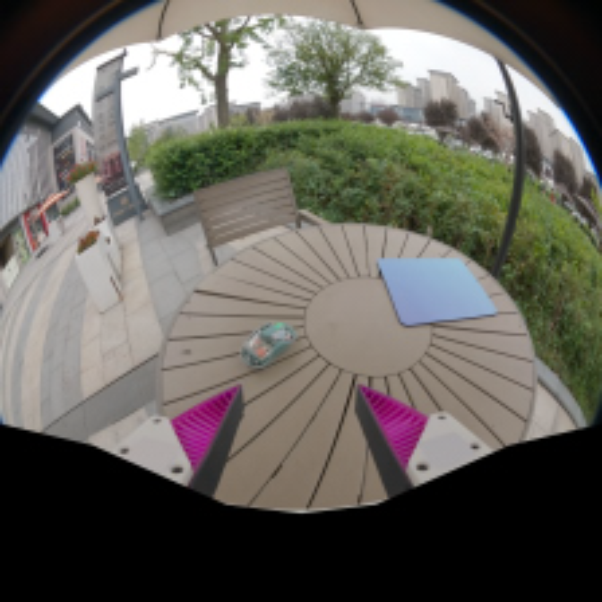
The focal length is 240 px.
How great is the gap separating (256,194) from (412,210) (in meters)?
1.346

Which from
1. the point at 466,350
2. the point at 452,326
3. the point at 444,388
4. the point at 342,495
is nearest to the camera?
the point at 342,495

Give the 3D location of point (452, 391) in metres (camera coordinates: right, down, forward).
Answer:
(0.238, 0.143, 0.291)

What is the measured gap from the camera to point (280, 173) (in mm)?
1060

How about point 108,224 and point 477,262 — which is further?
point 108,224

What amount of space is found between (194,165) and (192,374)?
326.1 centimetres

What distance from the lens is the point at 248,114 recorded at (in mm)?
3894

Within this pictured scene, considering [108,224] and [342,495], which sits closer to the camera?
[342,495]

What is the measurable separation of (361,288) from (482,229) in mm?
1375

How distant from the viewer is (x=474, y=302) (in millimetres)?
420

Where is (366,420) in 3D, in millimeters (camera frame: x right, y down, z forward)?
(38, 69, 119)

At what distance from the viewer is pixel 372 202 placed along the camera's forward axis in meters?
1.924

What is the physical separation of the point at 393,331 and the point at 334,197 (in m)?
2.246

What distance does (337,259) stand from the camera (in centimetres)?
57.5

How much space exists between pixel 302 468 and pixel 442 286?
46.1 centimetres

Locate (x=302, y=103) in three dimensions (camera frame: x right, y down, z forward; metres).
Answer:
(0.024, -4.759, 4.163)

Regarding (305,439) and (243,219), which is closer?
(305,439)

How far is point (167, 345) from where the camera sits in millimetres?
405

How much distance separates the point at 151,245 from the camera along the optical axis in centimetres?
259.4

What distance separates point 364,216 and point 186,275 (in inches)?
68.20

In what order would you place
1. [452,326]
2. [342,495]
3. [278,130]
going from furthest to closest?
[278,130]
[452,326]
[342,495]

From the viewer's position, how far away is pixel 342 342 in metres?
0.389

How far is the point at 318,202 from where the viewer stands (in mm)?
2382
